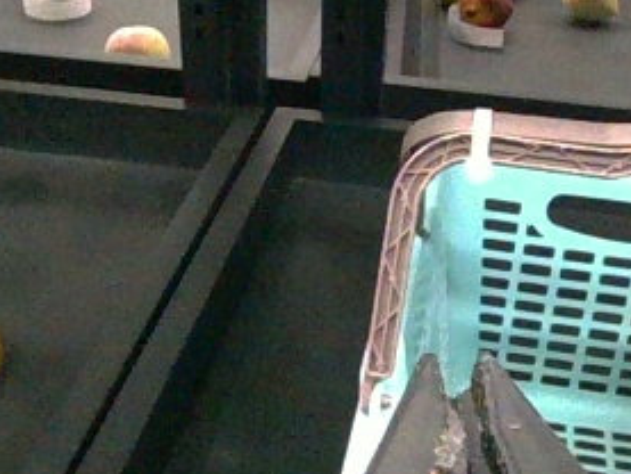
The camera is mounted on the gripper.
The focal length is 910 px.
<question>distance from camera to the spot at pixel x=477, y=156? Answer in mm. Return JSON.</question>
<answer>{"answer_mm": 397}</answer>
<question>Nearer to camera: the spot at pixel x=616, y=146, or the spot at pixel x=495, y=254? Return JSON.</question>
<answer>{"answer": "spot at pixel x=616, y=146"}</answer>
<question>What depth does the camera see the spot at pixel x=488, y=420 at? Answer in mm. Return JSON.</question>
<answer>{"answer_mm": 86}</answer>
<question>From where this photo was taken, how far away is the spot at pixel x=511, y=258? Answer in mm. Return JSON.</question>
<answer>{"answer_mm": 625}</answer>
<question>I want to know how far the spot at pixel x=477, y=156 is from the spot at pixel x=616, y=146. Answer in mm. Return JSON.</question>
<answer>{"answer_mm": 61}</answer>
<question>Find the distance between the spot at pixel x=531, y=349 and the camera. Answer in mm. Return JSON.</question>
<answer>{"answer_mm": 658}</answer>
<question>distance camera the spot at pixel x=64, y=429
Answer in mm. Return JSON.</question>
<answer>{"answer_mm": 579}</answer>
